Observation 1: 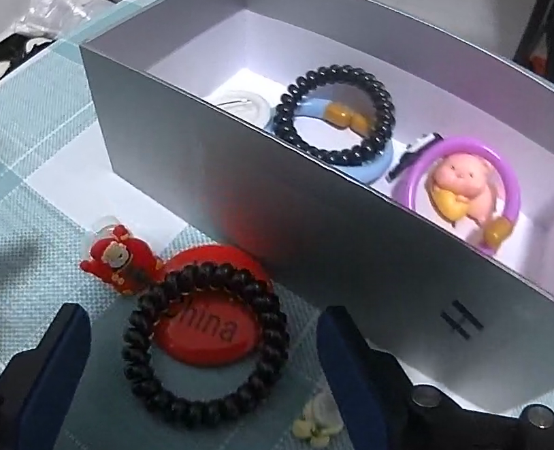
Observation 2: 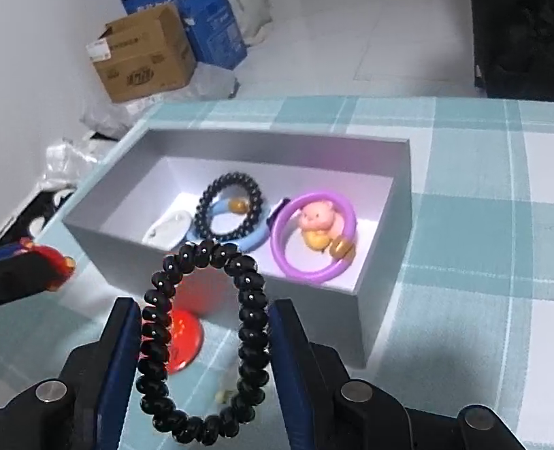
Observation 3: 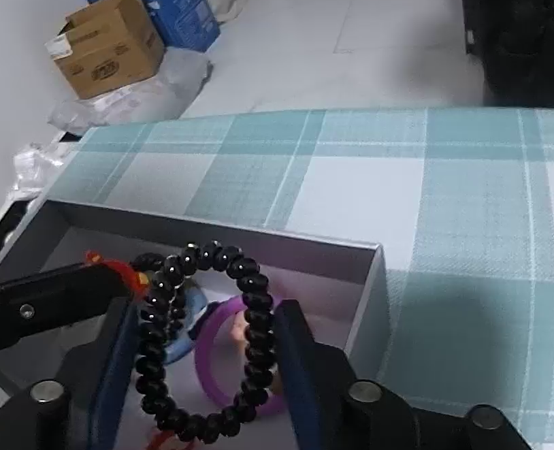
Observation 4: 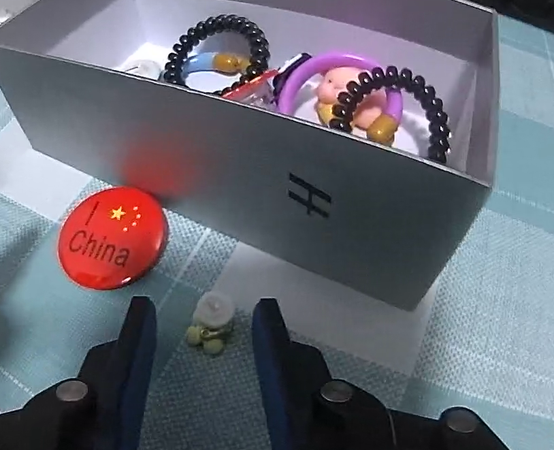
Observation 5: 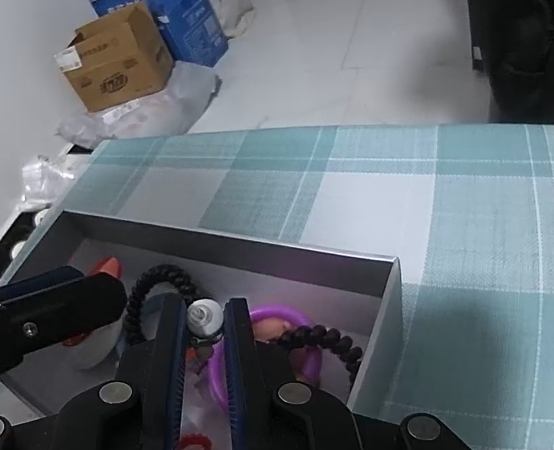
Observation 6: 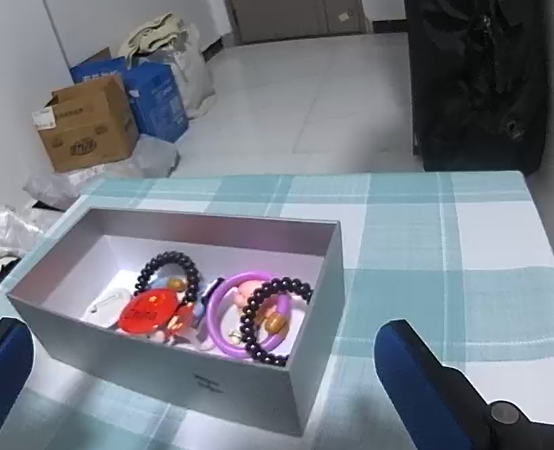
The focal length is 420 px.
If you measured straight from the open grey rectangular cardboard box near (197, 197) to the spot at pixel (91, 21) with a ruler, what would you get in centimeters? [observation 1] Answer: 18.2
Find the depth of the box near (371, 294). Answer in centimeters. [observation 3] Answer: 12.2
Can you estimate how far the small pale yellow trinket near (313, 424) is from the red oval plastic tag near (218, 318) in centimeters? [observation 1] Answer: 4.5
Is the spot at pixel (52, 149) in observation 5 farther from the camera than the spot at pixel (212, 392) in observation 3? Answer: yes
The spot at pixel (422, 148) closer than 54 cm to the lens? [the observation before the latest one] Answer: yes
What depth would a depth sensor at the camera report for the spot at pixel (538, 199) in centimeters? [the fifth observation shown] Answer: 19.9
